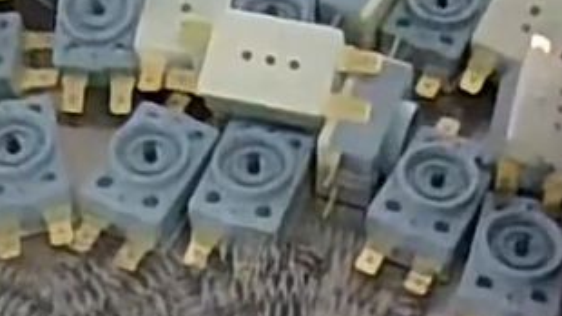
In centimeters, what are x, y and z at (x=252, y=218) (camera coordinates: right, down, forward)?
(-0.8, 1.7, 32.4)

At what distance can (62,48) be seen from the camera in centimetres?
36.7

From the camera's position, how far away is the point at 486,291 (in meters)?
0.308

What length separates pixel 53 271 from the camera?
32.6 centimetres

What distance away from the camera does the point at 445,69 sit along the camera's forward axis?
1.189ft

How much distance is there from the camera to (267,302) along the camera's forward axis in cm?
31.5

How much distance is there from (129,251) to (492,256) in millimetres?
100

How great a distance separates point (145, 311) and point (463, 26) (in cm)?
13.2

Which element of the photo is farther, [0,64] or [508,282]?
[0,64]

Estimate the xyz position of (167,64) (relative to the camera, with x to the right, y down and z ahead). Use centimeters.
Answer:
(-3.4, -2.8, 35.4)

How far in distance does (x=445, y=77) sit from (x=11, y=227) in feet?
0.449

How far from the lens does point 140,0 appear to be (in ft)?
1.196

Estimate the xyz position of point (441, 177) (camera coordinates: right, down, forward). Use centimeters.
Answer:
(4.5, 0.5, 32.8)

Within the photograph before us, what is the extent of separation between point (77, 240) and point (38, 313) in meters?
0.025

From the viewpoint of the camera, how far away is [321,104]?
1.088 feet

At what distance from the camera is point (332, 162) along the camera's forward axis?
33.0 centimetres

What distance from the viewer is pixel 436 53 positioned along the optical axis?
0.362 metres

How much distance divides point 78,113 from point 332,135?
0.087m

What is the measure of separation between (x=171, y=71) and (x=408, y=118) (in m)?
0.072

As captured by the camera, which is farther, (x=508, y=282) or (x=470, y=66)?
(x=470, y=66)
